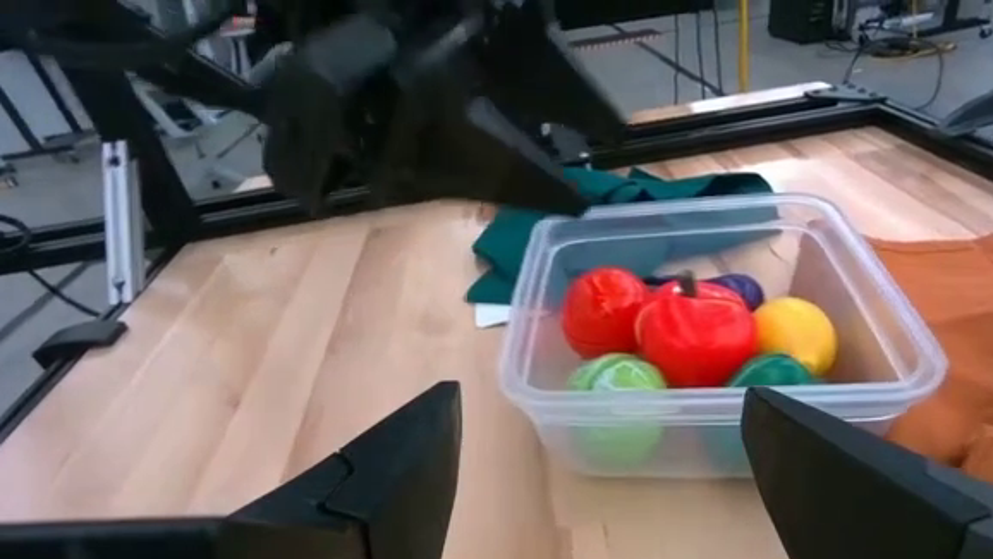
1. Is a left pan the correct fix for the plastic container at (887,346) being off-centre?
1: no
2: yes
1
2. If the image were rotated a full 360 degrees, which side would the plastic container at (887,346) be on, right or left?
1: left
2: right
2
3. What sign is the round red toy tomato at (696,325)'s horizontal offset from centre if rightward counts as positive, positive or negative?
1: negative
2: positive
2
